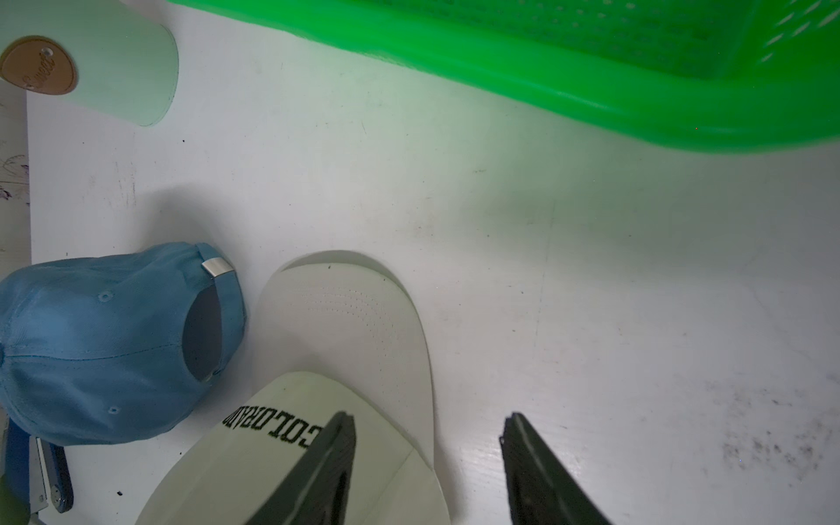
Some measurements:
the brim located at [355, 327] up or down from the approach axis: down
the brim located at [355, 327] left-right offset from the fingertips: left: 5.4 centimeters
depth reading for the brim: 22.9 centimeters
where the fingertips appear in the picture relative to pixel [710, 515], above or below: above
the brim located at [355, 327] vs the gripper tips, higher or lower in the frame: higher
